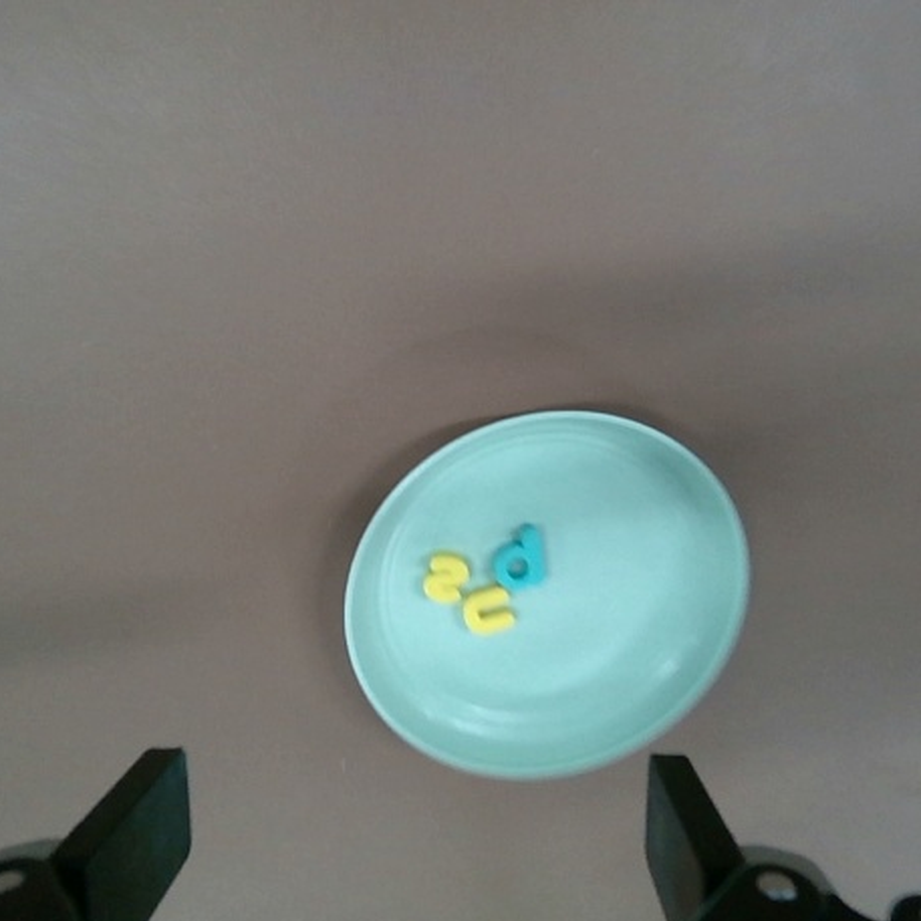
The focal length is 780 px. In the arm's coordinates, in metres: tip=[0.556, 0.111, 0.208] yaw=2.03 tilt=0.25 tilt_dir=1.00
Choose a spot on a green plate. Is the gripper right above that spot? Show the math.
Green plate: at (633, 666)
Going straight down, the gripper lands at: (388, 468)
Gap right in the picture: about 0.125 m
Gap up in the picture: about -0.118 m
Picture right, in the arm's axes = (cos(yaw), sin(yaw)) = (cos(2.03), sin(2.03)) = (-0.443, 0.896)
Picture up, in the arm's axes = (-sin(yaw), cos(yaw)) = (-0.896, -0.443)
Move = gap right * picture right + gap up * picture up = 0.125 * (-0.443, 0.896) + (-0.118) * (-0.896, -0.443) = (0.050, 0.164) m
Target = tip + move = (0.556, 0.111) + (0.050, 0.164) = (0.606, 0.275) m
Length of the move = sqrt(0.050^2 + 0.164^2) = 0.171 m
Lined up (within 0.02 m)? 0.171 >= 0.02, so no
